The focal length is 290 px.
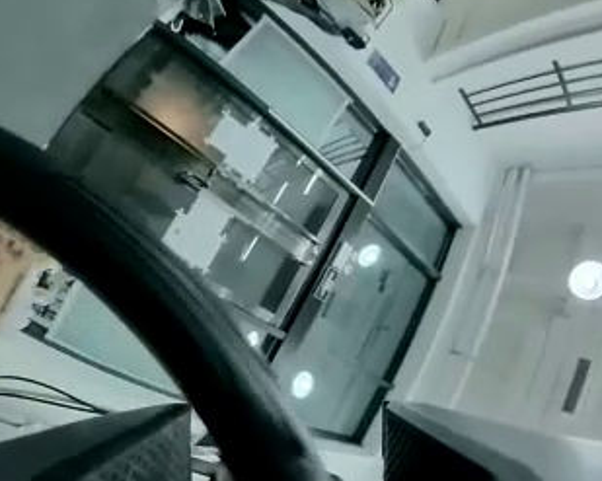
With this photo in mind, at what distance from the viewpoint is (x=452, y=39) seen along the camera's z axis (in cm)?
316.6

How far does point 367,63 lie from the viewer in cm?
283.8

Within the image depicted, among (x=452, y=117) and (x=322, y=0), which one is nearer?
(x=322, y=0)

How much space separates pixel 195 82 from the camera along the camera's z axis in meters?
2.25

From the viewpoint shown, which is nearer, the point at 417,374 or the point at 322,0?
the point at 322,0

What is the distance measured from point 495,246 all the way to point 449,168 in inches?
53.61

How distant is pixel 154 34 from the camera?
2037 millimetres

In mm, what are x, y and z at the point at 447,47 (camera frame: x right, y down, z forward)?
(1793, -2398, 3130)

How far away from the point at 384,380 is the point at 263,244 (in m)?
2.50

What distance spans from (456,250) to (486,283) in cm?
63.1

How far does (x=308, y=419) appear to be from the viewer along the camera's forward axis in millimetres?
2997

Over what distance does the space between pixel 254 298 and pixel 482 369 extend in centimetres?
309.2

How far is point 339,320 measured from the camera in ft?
10.41

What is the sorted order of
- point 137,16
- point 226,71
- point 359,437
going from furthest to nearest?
1. point 359,437
2. point 226,71
3. point 137,16

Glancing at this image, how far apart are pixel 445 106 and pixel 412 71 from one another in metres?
0.71

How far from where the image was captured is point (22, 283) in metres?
1.31

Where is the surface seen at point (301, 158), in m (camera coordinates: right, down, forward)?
(0.002, -0.785, 2.786)

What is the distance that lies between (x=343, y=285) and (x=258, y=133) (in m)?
1.79

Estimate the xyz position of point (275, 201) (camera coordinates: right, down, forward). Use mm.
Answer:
(-228, -356, 2660)

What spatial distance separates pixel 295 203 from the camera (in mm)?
2761

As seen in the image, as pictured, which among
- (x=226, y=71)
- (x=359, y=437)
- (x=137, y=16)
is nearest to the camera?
(x=137, y=16)

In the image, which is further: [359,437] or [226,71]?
[359,437]

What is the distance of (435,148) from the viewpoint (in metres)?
3.43
